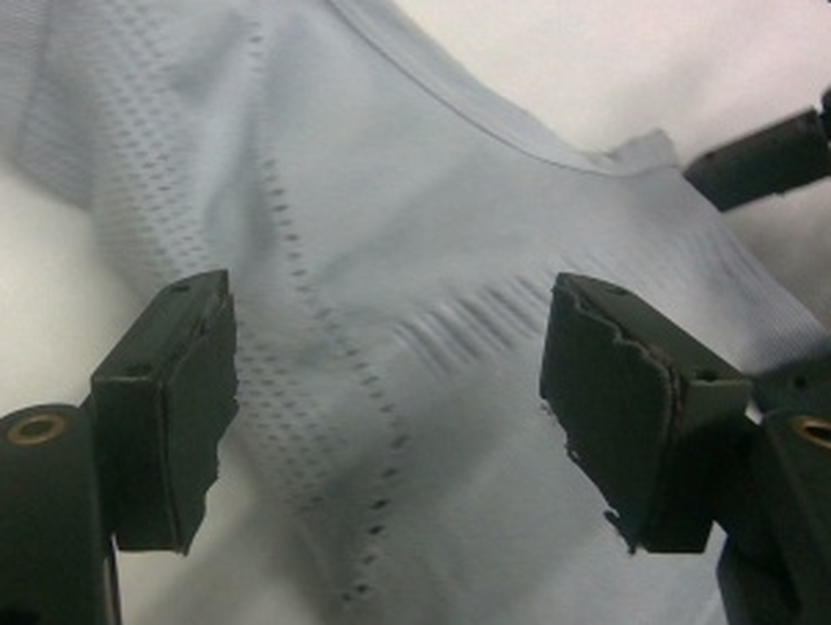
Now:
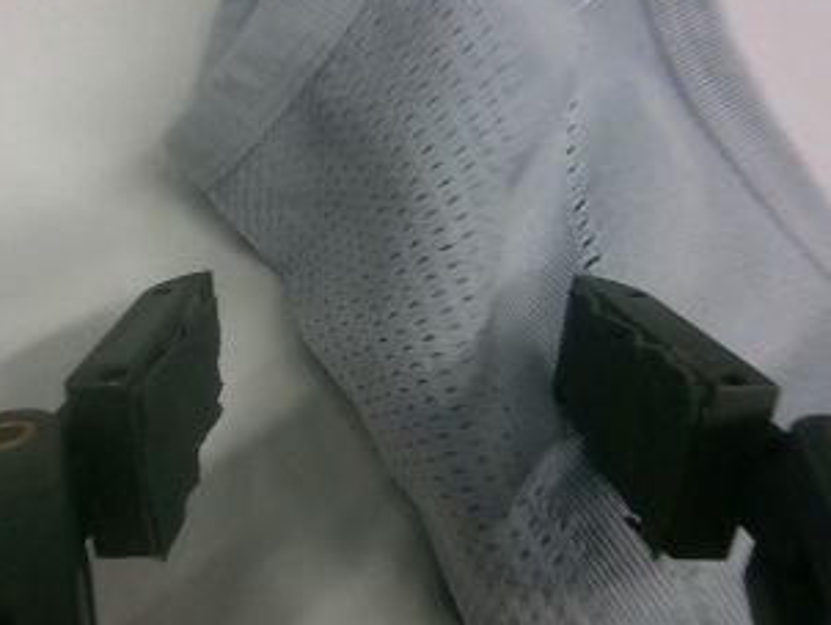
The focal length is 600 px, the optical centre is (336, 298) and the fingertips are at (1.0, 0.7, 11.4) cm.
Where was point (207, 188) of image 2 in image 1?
[14, 155]
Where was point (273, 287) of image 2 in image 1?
[89, 224]
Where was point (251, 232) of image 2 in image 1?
[54, 180]
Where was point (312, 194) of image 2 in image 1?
[76, 137]
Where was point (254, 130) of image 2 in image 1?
[19, 99]
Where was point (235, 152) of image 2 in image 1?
[16, 120]
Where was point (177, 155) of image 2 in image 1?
out of view
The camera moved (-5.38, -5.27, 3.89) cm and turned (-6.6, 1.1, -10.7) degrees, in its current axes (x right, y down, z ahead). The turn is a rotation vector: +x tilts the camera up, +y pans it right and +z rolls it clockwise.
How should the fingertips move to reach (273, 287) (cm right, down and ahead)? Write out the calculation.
In image 1: (89, 224)
Lens distortion: small
Without the rotation = (89, 224) rotated by (6.6, -1.1, 10.7) degrees = (94, 104)
Disparity in y = 104 - 287 = -183 px
Pixels from centre = 104 - 298 = -194 px
Depth = (focal length · move down - pixels from centre · move ahead) / disparity = (600 · (-5.27) - (-194) · 3.89) / (-183) = (-3162 - (-754.66)) / (-183) = -2407.34 / (-183) = 13.2 cm
Right of the camera = (x - centre x) · depth / focal length = (273 - 336) · 13.2 / 600 = -1.4 cm
Down from the camera = (y - centre y) · depth / focal length = (287 - 298) · 13.2 / 600 = -0.2 cm
Offset = (right, down, depth) - fingertips = (-1.4, -0.2, 13.2) - (1.0, 0.7, 11.4) = (-2.4, -0.9, 1.8) cm
Between the fingers? no
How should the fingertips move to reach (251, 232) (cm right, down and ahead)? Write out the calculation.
In image 1: (54, 180)
Lens distortion: small
Without the rotation = (54, 180) rotated by (6.6, -1.1, 10.7) degrees = (64, 51)
Disparity in x = 64 - 251 = -187 px
Pixels from centre = 64 - 336 = -272 px
Depth = (focal length · move right - pixels from centre · move ahead) / disparity = (600 · (-5.38) - (-272) · 3.89) / (-187) = (-3228 - (-1058.08)) / (-187) = -2169.92 / (-187) = 11.6 cm
Right of the camera = (x - centre x) · depth / focal length = (251 - 336) · 11.6 / 600 = -1.6 cm
Down from the camera = (y - centre y) · depth / focal length = (232 - 298) · 11.6 / 600 = -1.3 cm
Offset = (right, down, depth) - fingertips = (-1.6, -1.3, 11.6) - (1.0, 0.7, 11.4) = (-2.6, -2.0, 0.2) cm
Between the fingers? no
